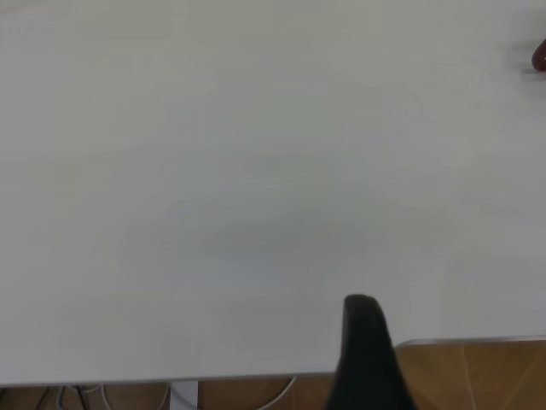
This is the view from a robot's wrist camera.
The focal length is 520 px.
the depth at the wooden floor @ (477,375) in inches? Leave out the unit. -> 49.8
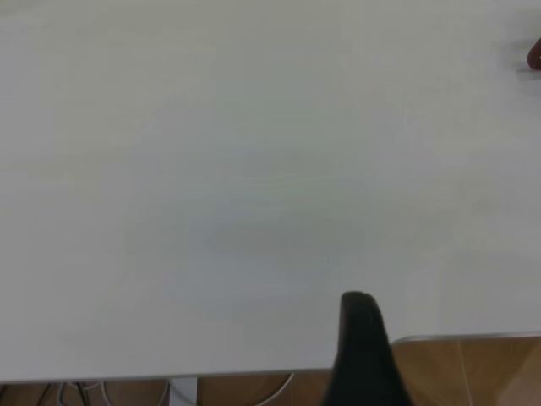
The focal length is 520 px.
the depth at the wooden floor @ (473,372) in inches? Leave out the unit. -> 49.0
